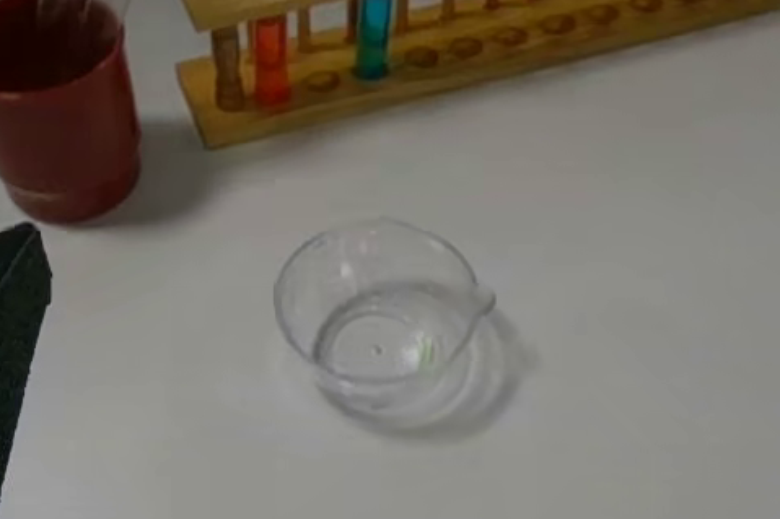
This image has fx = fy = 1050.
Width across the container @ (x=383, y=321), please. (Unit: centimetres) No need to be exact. 9 centimetres.
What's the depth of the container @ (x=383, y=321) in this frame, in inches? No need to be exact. 19 inches.
